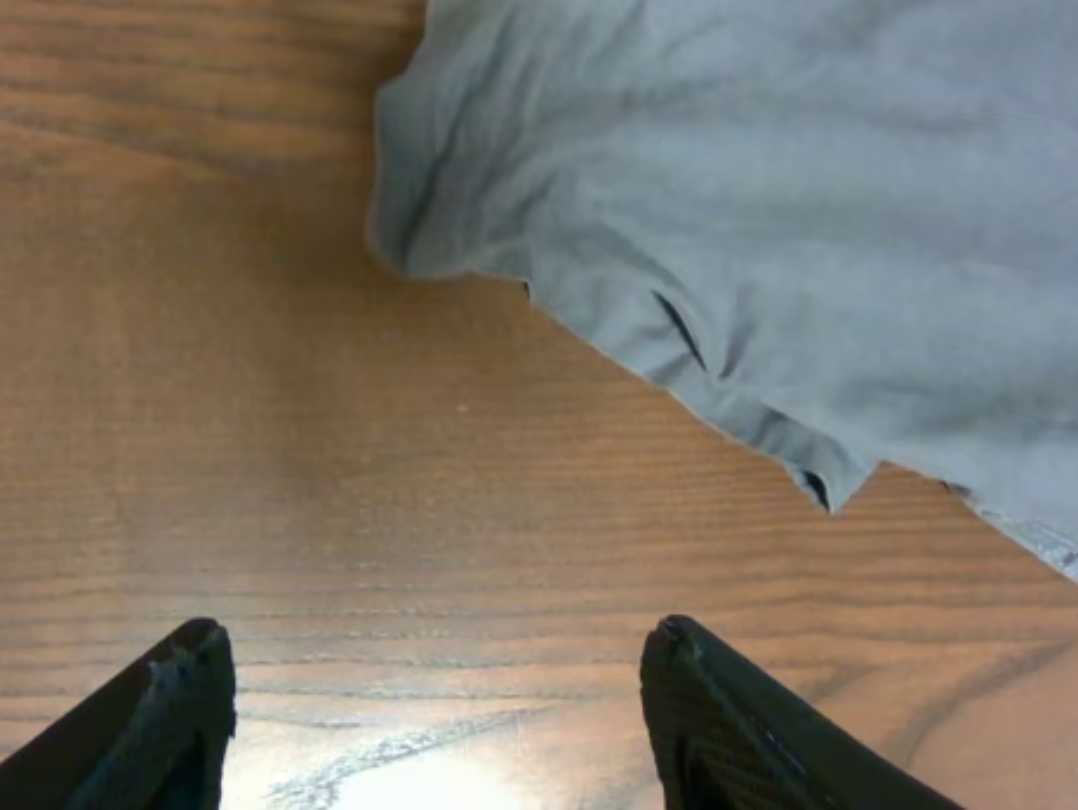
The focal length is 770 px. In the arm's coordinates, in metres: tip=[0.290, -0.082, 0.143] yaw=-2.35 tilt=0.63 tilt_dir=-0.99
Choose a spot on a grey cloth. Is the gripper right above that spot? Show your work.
Grey cloth: pixel (815, 173)
Where the gripper would land: (366, 566)
Gap right in the image ≈ 0.155 m
Gap up in the image ≈ 0.138 m
Image right, in the arm's axes = (cos(yaw), sin(yaw)) = (cos(-2.35), sin(-2.35)) = (-0.703, -0.711)
Image up, in the arm's axes = (-sin(yaw), cos(yaw)) = (0.711, -0.703)
Move = gap right × image right + gap up × image up = 0.155 × (-0.703, -0.711) + 0.138 × (0.711, -0.703) = (-0.011, -0.207) m
Target = tip + move = (0.290, -0.082) + (-0.011, -0.207) = (0.279, -0.289) m
Distance to move = √((-0.011)² + (-0.207)²) = 0.207 m
Lined up (within 0.02 m)? 0.207 ≥ 0.02, so no
